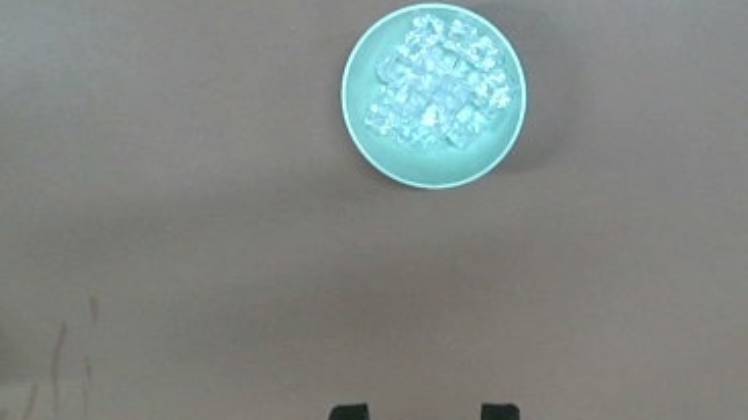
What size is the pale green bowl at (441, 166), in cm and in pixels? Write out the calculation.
Actual span ≈ 13.5 cm
Opposite edges: (433, 5), (433, 188)
Span in the image = 188 − 5 = 183 px
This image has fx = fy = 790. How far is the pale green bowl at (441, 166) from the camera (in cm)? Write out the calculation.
Distance from the camera = focal length × actual span / span in the image = 790 × 13.5 / 183 = 58.3 cm
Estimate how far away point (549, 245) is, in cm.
63.3
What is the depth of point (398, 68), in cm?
59.3
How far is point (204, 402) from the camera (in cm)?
67.7
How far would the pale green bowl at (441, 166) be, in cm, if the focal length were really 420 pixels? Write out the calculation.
Distance from the camera = focal length × actual span / span in the image = 420 × 13.5 / 183 = 31.0 cm
